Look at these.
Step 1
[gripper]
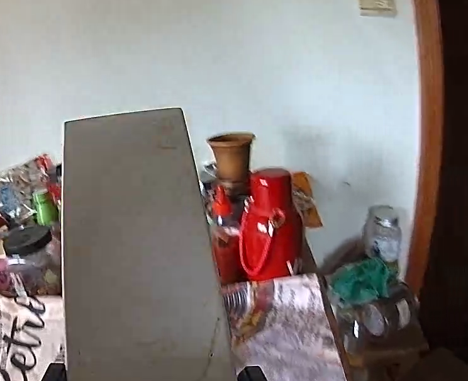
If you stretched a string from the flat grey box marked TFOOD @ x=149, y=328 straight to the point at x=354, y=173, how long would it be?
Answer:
Around 0.896m.
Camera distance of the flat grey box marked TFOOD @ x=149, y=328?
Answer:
Around 0.102m.
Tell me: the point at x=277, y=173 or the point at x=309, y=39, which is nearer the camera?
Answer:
The point at x=277, y=173.
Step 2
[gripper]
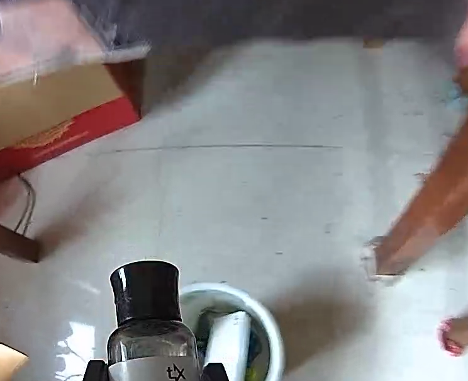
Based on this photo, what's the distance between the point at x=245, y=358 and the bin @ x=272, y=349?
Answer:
Around 0.074m.
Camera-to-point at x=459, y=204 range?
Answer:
Around 0.318m.
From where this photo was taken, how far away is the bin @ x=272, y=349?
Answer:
Around 0.423m.
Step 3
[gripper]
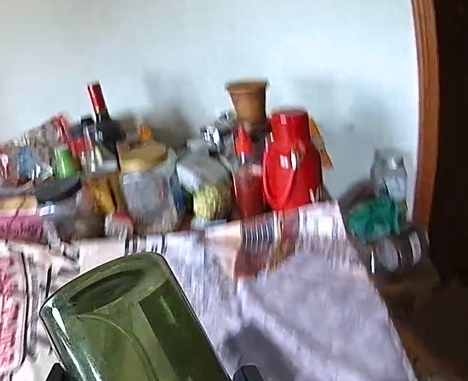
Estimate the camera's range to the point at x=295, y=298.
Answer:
Around 0.523m.
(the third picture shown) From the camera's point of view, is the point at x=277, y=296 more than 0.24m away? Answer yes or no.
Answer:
Yes.
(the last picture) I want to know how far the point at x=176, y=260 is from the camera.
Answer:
Around 0.633m.
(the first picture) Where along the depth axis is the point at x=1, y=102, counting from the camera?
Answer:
Around 0.821m.
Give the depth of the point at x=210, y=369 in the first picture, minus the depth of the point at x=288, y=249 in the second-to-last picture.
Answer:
-0.548m.
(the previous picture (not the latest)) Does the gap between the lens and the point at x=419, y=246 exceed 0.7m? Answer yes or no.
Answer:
No.
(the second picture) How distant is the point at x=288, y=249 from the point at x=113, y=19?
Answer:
Around 0.555m.
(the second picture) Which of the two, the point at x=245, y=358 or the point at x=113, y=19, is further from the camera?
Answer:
The point at x=245, y=358.
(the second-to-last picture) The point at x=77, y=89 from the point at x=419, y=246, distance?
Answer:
Around 0.594m.
